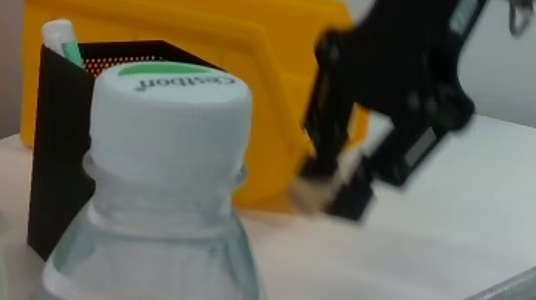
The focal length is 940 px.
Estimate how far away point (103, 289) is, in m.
0.183
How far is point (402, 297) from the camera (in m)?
0.494
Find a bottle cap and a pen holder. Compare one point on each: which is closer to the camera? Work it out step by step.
Bottle cap: pixel (168, 121), depth: about 17.6 cm
Pen holder: pixel (62, 189), depth: about 46.5 cm
Comparison: 17.6 < 46.5
Answer: bottle cap
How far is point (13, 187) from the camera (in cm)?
57.2
